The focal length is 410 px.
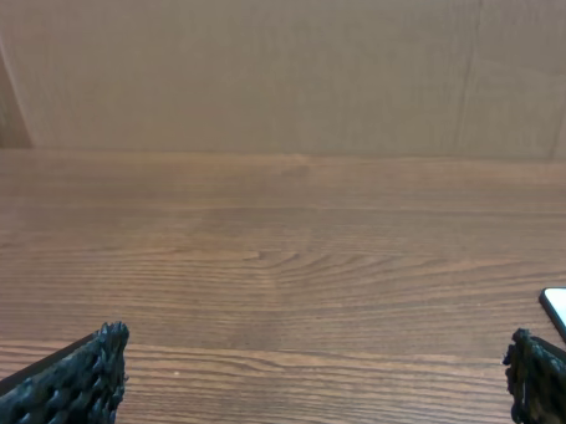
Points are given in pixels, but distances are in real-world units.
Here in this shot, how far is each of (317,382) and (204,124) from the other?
44.6cm

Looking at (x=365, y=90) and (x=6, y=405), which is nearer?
(x=6, y=405)

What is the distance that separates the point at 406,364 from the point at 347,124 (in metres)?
0.387

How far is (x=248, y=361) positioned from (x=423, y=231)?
23.2cm

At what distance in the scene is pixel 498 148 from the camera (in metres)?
0.575

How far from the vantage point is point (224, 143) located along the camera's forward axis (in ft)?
2.069

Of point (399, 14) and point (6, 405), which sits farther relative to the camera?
point (399, 14)

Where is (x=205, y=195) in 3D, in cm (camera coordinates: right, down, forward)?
(-9.5, -2.0, 51.9)

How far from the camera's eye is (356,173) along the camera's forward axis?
0.549 metres

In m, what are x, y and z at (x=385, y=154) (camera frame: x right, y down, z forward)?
(0.155, -0.086, 0.599)

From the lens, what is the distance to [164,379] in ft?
0.951

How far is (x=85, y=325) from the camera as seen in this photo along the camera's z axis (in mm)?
341

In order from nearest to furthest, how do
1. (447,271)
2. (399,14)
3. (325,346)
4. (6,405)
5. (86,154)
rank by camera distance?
(6,405) → (325,346) → (447,271) → (399,14) → (86,154)

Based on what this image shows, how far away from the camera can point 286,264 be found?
0.391 m

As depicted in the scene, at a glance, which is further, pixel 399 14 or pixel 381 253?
pixel 399 14

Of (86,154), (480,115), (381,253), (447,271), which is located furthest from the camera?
(86,154)

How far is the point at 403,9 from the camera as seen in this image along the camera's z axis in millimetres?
503

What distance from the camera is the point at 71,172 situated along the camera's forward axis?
60.4 cm

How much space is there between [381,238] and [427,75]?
0.265 m

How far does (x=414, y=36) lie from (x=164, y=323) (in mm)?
456

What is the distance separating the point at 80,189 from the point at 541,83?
63.7 cm

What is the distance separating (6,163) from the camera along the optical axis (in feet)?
2.110

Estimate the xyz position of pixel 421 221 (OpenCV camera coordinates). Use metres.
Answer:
(0.155, 0.011, 0.439)
